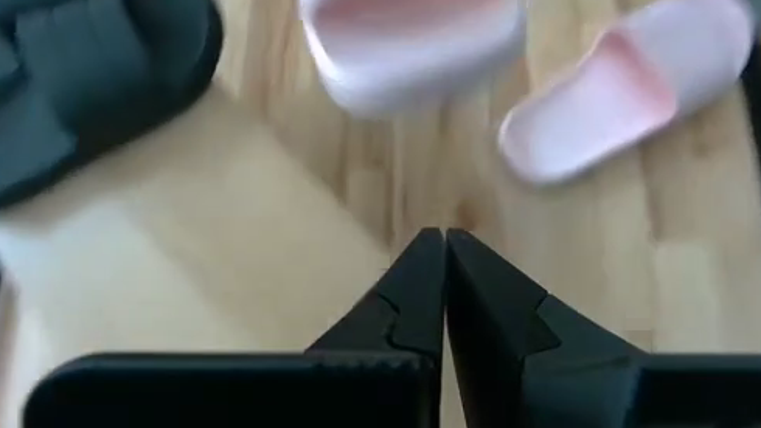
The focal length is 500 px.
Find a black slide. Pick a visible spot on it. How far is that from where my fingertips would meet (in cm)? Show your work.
Where the fingertips would meet: at (452, 255), depth ≈ 11.0 cm
Black slide: at (114, 55), depth ≈ 32.3 cm
Forward = object depth - fingertip depth = 32.3 - 11.0 = 21.3 cm
Right of the fingertips ≈ -19.9 cm
Down from the fingertips ≈ -9.2 cm
Total distance = √(forward² + right² + down²) = √(21.3² + (-19.9)² + (-9.2)²) = 30.6 cm
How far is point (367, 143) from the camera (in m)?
0.491
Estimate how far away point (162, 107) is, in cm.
33.9
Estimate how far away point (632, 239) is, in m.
0.425
